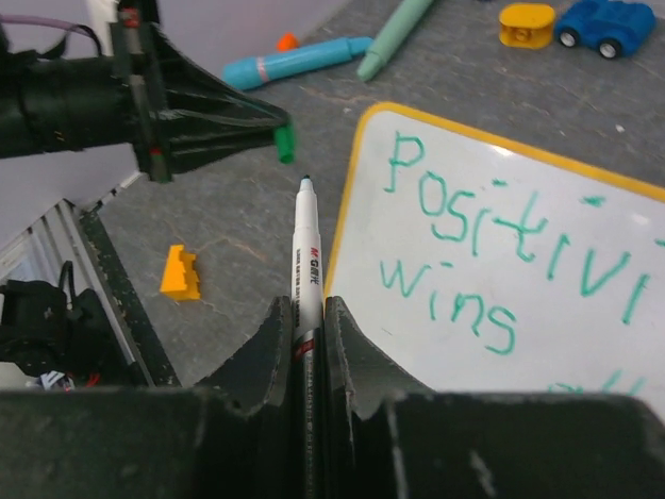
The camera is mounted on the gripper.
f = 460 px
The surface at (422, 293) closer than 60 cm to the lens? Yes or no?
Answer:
Yes.
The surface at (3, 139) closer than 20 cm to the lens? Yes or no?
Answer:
No.
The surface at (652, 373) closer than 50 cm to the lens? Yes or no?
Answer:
Yes.
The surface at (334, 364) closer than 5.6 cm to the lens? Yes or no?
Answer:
No.
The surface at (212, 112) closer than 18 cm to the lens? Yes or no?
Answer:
No.
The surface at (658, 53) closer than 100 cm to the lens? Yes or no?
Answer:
Yes.
